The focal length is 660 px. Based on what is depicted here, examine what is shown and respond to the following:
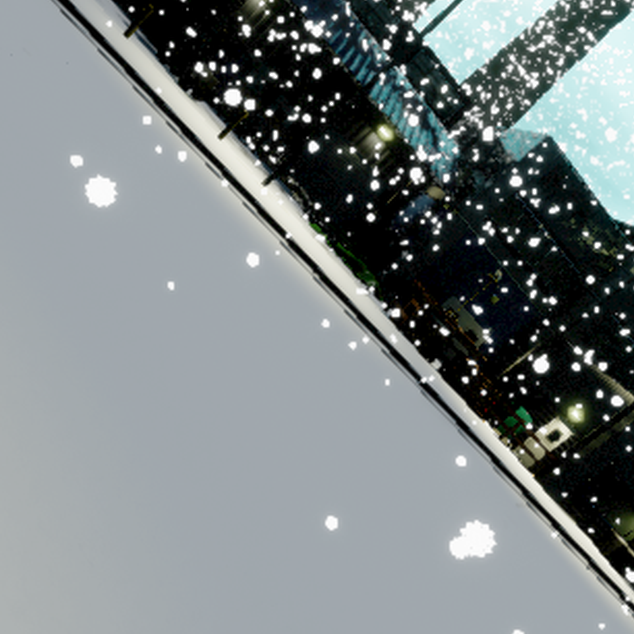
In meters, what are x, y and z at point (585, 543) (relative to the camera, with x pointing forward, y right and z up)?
(24.00, 9.43, -8.05)

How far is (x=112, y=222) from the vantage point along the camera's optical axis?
7.19 metres

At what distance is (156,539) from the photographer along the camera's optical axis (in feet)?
12.3

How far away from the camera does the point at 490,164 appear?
109 feet

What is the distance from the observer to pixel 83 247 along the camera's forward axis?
5974mm

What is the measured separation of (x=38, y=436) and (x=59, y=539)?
650 millimetres

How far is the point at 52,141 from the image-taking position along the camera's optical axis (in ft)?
24.6

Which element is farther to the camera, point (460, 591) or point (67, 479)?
point (460, 591)

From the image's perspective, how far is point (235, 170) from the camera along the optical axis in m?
18.1

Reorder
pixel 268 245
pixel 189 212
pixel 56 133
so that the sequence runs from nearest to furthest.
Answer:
pixel 56 133 < pixel 189 212 < pixel 268 245

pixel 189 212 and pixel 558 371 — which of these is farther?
pixel 558 371

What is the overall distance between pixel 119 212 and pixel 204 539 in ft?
15.3

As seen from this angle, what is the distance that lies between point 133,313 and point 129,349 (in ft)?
2.21

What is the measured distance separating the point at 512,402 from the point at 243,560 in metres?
26.9

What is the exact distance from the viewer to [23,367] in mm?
3851

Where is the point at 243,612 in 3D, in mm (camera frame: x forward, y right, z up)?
(3942, -452, -1775)

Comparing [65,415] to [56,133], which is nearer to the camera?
[65,415]

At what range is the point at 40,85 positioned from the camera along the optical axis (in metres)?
8.79

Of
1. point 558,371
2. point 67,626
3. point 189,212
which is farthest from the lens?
point 558,371

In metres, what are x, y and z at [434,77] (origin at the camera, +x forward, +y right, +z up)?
(38.79, 6.61, 13.76)

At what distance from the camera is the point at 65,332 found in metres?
4.55

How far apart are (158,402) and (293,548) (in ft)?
5.03

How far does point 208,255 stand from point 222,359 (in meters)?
3.16
